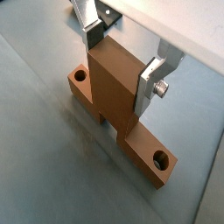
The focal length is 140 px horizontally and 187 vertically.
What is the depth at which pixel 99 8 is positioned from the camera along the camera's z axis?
1.129ft

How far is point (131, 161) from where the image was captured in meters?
0.202

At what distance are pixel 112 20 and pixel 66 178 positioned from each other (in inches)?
11.12

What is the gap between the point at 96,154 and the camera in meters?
0.186

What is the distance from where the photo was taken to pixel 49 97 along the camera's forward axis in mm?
220

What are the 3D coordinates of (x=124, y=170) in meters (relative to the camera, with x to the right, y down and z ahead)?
(0.022, 0.063, 0.197)

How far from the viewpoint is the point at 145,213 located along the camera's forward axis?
0.163 m

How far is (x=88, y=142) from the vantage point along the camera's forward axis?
19.3 cm

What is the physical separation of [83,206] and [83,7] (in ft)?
0.514

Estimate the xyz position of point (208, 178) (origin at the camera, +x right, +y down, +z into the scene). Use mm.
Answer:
(137, 70, 187)

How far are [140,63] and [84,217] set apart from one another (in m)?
0.136

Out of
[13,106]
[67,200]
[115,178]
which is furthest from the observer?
[13,106]

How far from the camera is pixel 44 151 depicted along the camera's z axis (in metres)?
0.175

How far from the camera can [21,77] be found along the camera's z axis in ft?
0.736

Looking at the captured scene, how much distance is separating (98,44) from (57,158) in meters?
0.116

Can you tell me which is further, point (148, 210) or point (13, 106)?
point (13, 106)

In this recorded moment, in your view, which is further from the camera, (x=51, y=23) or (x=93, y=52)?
(x=51, y=23)
